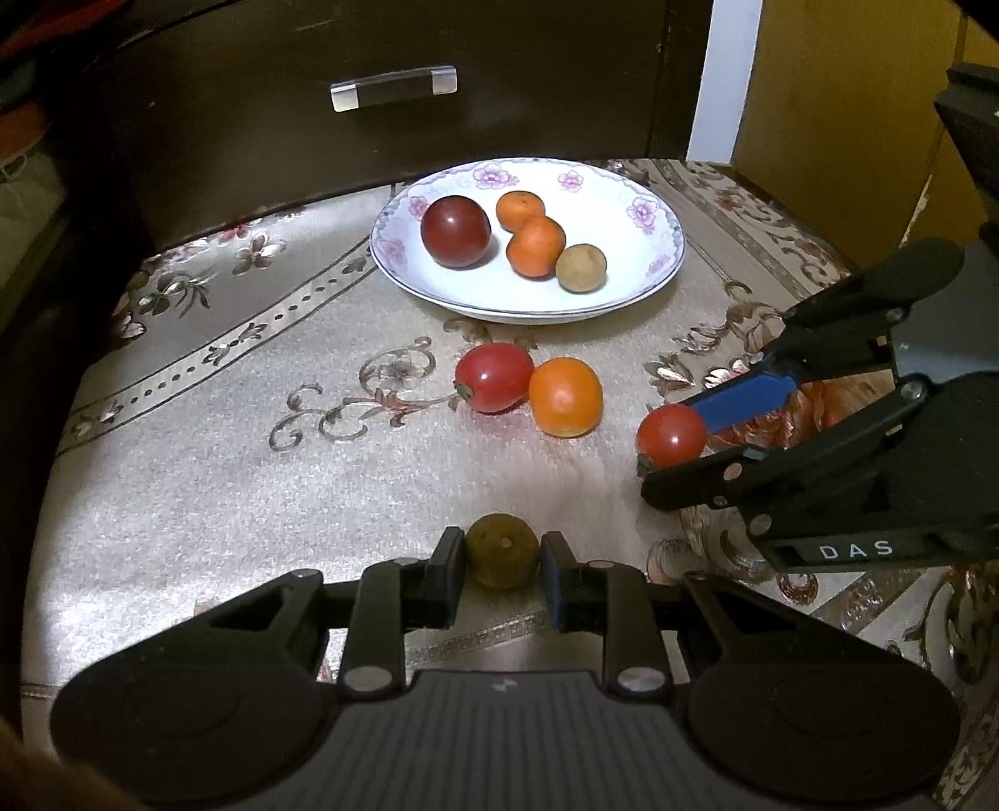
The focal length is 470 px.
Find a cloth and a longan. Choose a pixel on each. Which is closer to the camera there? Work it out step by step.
Cloth: pixel (219, 500), depth ≈ 17.7 cm
Longan: pixel (503, 559), depth ≈ 14.7 cm
Comparison: 14.7 < 17.7
Answer: longan
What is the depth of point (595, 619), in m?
0.106
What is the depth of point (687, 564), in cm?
16.4
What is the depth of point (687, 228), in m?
0.305
